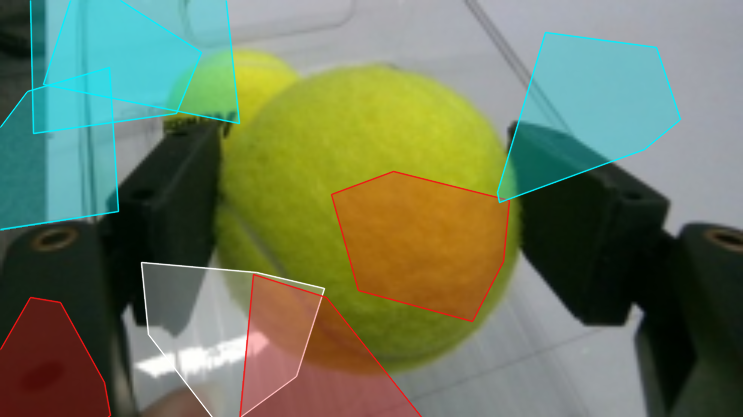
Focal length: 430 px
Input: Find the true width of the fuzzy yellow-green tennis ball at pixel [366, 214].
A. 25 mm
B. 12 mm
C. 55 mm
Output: C. 55 mm
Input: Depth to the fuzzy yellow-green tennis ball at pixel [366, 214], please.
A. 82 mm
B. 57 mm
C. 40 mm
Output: A. 82 mm
